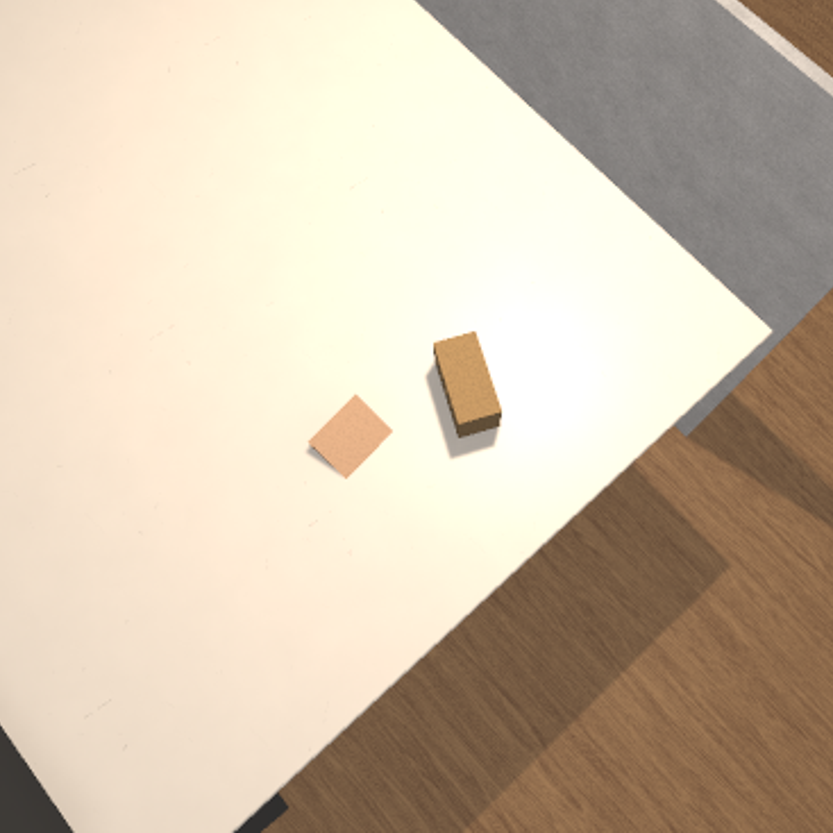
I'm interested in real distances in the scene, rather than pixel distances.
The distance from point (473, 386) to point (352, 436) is 7 inches.
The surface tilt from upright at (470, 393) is 90°.
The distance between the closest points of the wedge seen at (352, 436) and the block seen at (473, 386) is 3 inches.
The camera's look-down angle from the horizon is 73°.
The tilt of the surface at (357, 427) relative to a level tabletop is 17°.
